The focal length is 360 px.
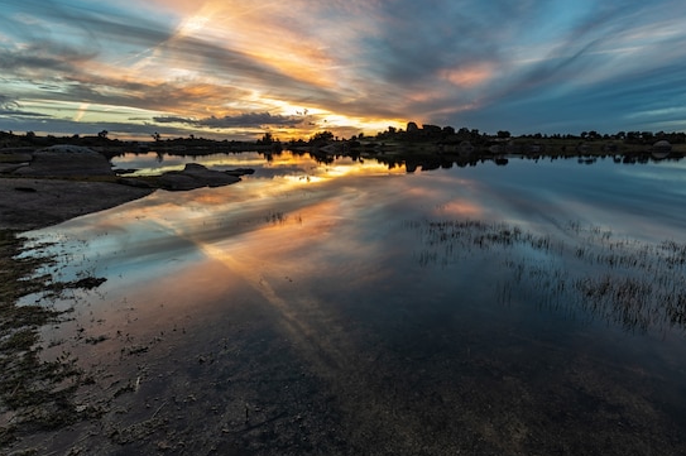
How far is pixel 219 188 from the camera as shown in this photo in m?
55.5

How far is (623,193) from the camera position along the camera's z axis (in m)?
49.1

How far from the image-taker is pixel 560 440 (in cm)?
846

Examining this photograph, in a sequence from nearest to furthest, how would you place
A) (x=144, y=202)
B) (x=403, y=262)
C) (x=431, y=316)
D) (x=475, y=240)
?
1. (x=431, y=316)
2. (x=403, y=262)
3. (x=475, y=240)
4. (x=144, y=202)

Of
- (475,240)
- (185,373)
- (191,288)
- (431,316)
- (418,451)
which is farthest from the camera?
(475,240)

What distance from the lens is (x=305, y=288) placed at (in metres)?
17.9

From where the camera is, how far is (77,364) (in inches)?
456

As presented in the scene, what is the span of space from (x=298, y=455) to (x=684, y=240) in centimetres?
3157

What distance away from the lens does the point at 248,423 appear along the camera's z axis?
9.29m

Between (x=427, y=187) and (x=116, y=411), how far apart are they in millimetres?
53334

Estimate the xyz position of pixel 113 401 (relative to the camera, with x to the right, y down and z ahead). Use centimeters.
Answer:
(-611, 461, 1003)

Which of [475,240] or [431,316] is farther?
[475,240]

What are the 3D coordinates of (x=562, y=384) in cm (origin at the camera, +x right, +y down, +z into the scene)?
(660, 469, 1053)

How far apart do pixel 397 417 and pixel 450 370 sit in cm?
279

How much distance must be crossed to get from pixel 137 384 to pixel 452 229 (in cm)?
2459

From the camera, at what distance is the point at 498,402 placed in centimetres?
984

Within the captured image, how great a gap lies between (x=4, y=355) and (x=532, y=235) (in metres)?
29.7

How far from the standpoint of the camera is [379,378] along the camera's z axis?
36.1 feet

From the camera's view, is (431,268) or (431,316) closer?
(431,316)

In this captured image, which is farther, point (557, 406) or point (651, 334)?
point (651, 334)

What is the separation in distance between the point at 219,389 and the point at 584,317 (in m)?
14.2

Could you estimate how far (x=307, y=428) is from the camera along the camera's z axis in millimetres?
9097

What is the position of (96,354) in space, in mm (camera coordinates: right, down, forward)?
(-7974, 4099, 12211)
